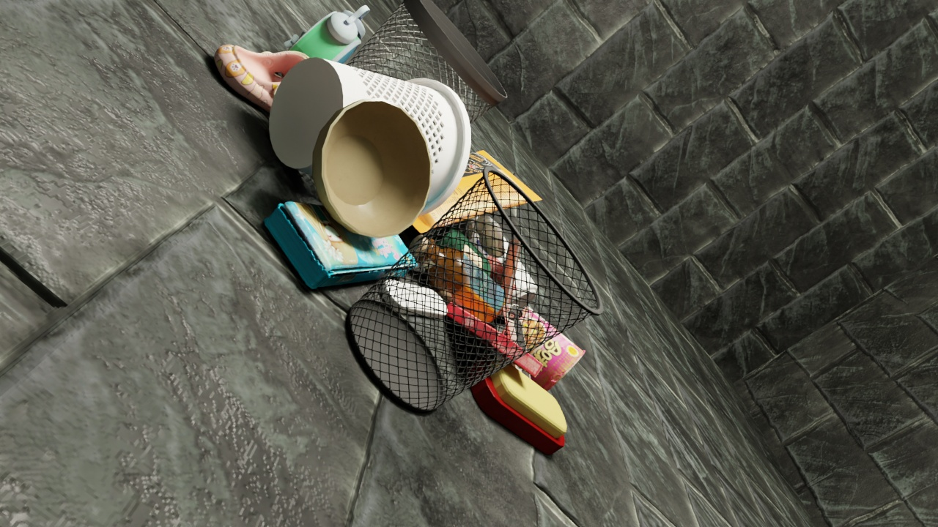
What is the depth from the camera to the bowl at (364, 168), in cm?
75.1
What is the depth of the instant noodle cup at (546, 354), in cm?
100.8
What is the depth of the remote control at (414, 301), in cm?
85.5
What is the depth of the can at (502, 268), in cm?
111.8
